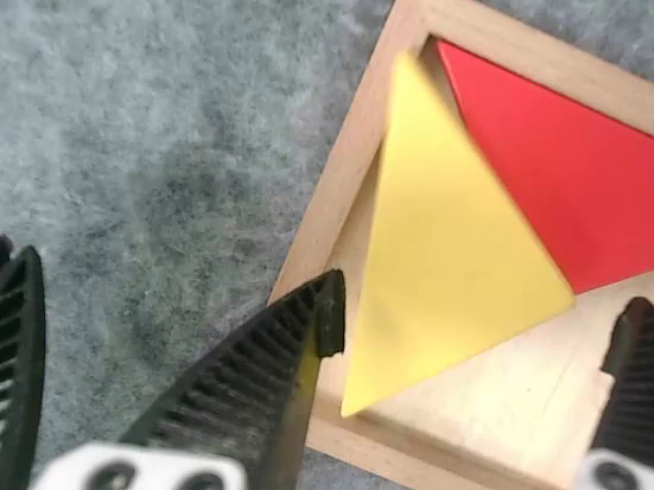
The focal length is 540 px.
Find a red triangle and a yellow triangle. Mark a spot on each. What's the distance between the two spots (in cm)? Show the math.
Red triangle: at (594, 183), depth: about 12.9 cm
Yellow triangle: at (451, 254), depth: about 13.3 cm
Offset across the image: about 3.8 cm
Depth offset = 13.3 - 12.9 = 0.4 cm
Straight-line distance = sqrt(offset across the image^2 + depth offset^2) = sqrt(3.8^2 + 0.4^2) = 3.8 cm
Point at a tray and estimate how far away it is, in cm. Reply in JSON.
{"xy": [357, 147], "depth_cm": 13.3}
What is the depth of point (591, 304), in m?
0.146
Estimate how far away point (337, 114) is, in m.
0.139
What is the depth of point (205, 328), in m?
0.158
